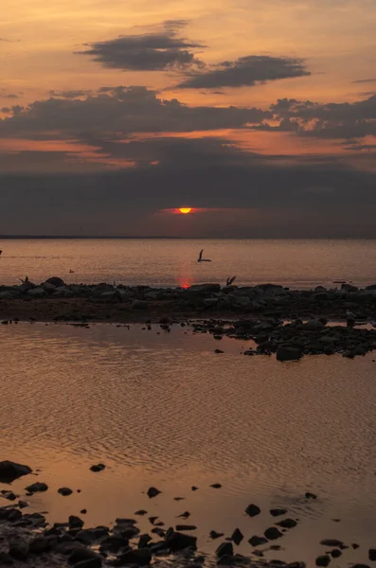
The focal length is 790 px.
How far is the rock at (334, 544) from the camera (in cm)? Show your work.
Edge pixels: (320, 542), (346, 546)
Actual size ≈ 36.9 cm
Size in the image = √((346 - 320)² + (546 - 542)²) = 26 px
Distance = focal length × actual size / size in the image = 790 × 36.9 / 26 = 1121.2 cm
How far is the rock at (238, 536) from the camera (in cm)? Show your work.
Edge pixels: (241, 531), (233, 542)
Actual size ≈ 18.5 cm
Size in the image = √((241 - 233)² + (542 - 531)²) = 14 px
Distance = focal length × actual size / size in the image = 790 × 18.5 / 14 = 1043.9 cm
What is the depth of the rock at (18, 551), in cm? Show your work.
Edge pixels: (18, 540), (18, 560)
Actual size ≈ 26.6 cm
Size in the image = 560 - 540 = 20 px
Distance = focal length × actual size / size in the image = 790 × 26.6 / 20 = 1050.7 cm
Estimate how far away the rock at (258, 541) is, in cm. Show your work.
Edge pixels: (248, 543), (264, 537)
Actual size ≈ 23.8 cm
Size in the image = √((264 - 248)² + (543 - 537)²) = 17 px
Distance = focal length × actual size / size in the image = 790 × 23.8 / 17 = 1106.0 cm
